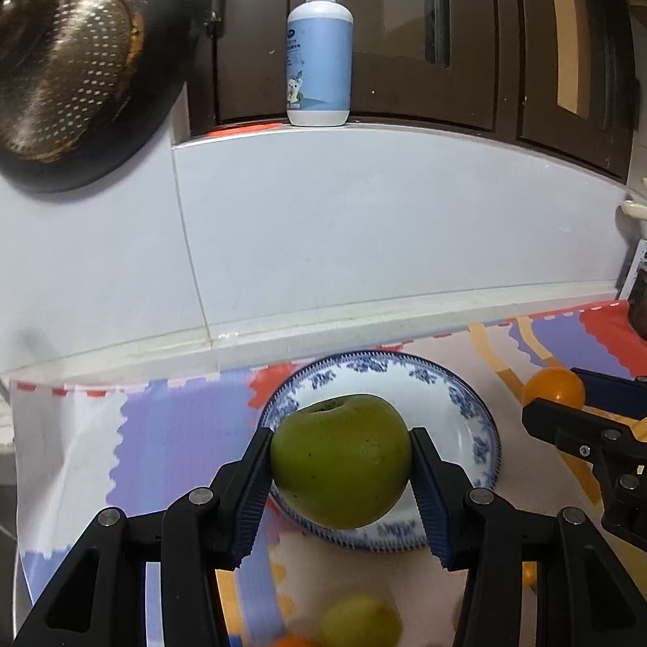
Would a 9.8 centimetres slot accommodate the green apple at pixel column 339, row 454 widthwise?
yep
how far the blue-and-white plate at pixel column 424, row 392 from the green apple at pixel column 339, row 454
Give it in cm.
Somewhere around 24.9 centimetres.
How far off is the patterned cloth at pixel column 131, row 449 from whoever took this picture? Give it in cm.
Around 26.5 centimetres.
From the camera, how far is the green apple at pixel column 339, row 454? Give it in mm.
Its depth is about 91 millimetres.
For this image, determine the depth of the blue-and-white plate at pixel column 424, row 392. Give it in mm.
The camera is 325 millimetres from the blue-and-white plate at pixel column 424, row 392.
